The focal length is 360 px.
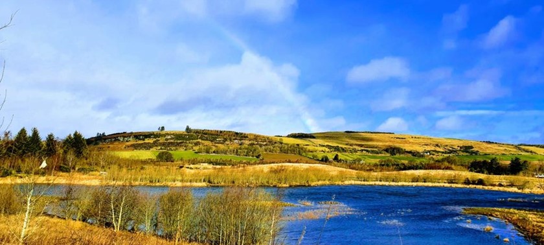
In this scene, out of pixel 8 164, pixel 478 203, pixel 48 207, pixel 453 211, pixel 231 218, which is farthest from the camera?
pixel 8 164

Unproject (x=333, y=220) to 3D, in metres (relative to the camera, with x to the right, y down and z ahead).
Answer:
(7.64, 12.04, 44.28)

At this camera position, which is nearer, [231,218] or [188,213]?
[231,218]

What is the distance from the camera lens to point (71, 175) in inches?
2945

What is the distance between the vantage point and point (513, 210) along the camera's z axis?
50750mm

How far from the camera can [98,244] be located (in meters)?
8.73

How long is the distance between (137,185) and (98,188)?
136 feet

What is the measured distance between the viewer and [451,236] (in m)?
35.5

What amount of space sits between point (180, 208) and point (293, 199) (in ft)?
117

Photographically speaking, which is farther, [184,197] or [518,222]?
[518,222]

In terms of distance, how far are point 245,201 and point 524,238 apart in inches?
1027

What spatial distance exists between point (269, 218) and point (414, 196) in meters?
54.9

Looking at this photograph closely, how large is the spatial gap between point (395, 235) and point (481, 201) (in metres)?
38.8

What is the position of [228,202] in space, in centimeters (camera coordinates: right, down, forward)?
(-341, 625, 2800)

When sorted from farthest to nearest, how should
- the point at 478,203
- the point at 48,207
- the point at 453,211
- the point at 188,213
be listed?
the point at 478,203 > the point at 453,211 > the point at 48,207 > the point at 188,213

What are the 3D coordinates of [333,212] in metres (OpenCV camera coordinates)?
(8.47, 12.41, 49.59)

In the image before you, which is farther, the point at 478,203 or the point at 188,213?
the point at 478,203

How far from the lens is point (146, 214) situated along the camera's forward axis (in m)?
31.9

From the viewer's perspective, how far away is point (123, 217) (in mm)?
33750

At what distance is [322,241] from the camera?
33.2 meters

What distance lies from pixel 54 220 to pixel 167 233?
8.92m

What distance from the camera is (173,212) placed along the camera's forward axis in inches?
1235

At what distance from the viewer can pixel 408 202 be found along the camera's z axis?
207 feet
